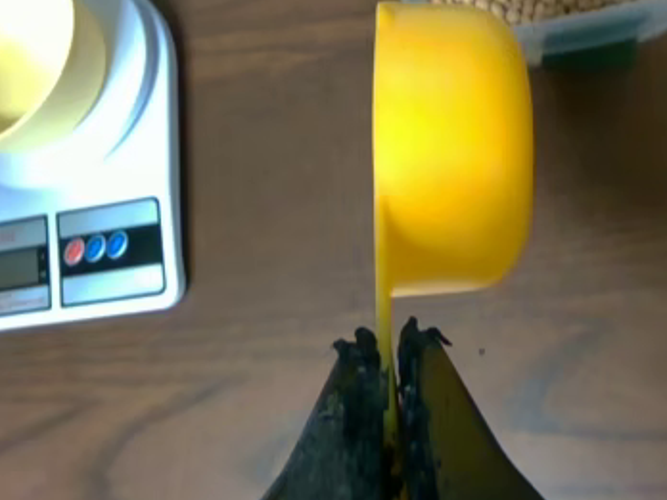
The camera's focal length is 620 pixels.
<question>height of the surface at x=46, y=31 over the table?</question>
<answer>2.1 inches</answer>
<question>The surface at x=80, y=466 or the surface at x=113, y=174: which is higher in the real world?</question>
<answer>the surface at x=113, y=174</answer>
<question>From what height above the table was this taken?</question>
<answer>12.9 inches</answer>
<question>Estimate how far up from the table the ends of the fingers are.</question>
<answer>9.0 inches</answer>
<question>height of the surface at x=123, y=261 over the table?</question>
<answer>0.7 inches</answer>
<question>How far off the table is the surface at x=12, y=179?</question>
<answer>1.1 inches</answer>
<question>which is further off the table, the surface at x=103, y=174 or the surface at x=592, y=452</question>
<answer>the surface at x=103, y=174</answer>
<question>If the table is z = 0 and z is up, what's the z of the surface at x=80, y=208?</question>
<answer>0.8 inches</answer>
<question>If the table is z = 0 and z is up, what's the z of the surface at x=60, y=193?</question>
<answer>0.9 inches</answer>
